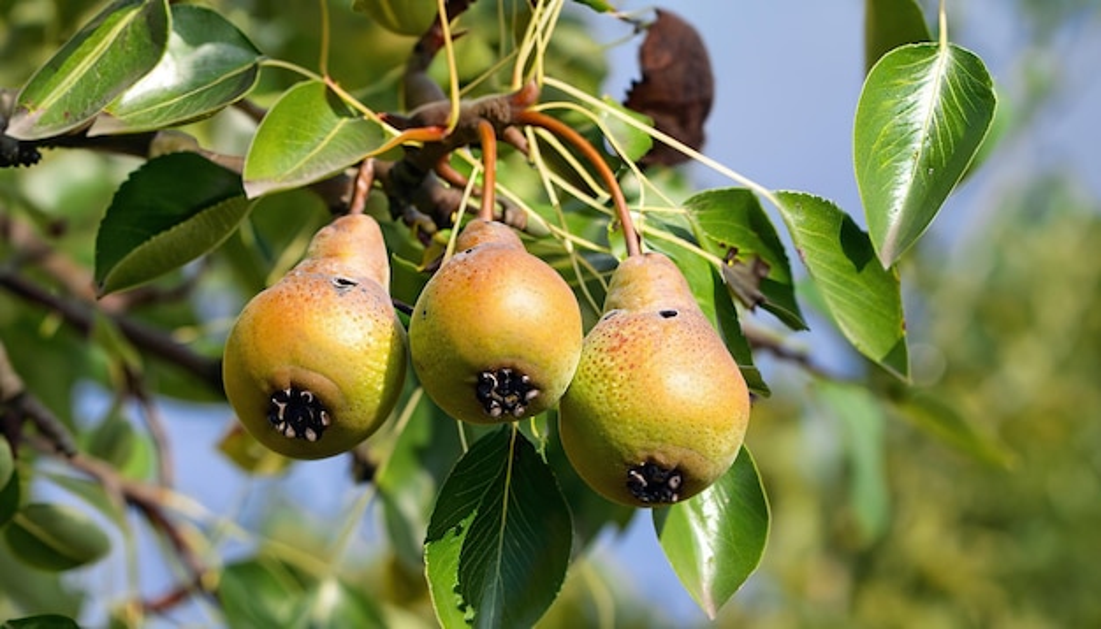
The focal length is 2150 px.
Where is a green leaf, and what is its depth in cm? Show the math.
Location: (917, 137)
Opposite edges: (880, 260), (947, 46)
Span in the image = sqrt((947 - 880)^2 + (260 - 46)^2) = 224 px
Actual span: about 7.6 cm
Depth = focal length * actual span / span in the image = 2150 * 7.6 / 224 = 72.9 cm
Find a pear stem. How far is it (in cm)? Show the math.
Location: (597, 166)
Opposite edges: (530, 109), (641, 252)
Span in the image = sqrt((641 - 530)^2 + (252 - 109)^2) = 181 px
Actual span: about 6.3 cm
Depth = focal length * actual span / span in the image = 2150 * 6.3 / 181 = 74.8 cm
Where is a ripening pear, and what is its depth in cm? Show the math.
Location: (653, 392)
Opposite edges: (651, 505), (655, 253)
Span in the image = sqrt((655 - 651)^2 + (505 - 253)^2) = 252 px
Actual span: about 7.7 cm
Depth = focal length * actual span / span in the image = 2150 * 7.7 / 252 = 65.7 cm
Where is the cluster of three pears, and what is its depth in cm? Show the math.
Location: (491, 361)
Opposite edges: (234, 325), (748, 396)
Span in the image = sqrt((748 - 234)^2 + (396 - 325)^2) = 519 px
Actual span: about 15.9 cm
Depth = focal length * actual span / span in the image = 2150 * 15.9 / 519 = 65.9 cm
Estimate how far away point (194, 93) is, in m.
0.760
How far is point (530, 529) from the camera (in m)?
0.736
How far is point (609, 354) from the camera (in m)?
0.667
